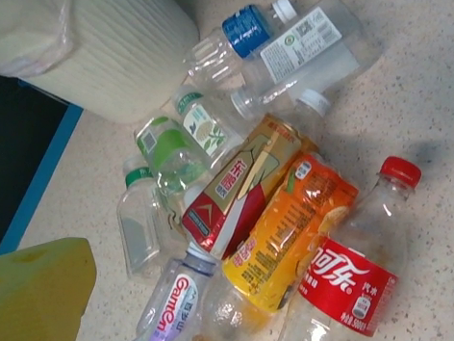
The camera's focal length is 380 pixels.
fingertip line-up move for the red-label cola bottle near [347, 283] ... Right 5 cm and down 14 cm
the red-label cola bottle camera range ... 25 cm
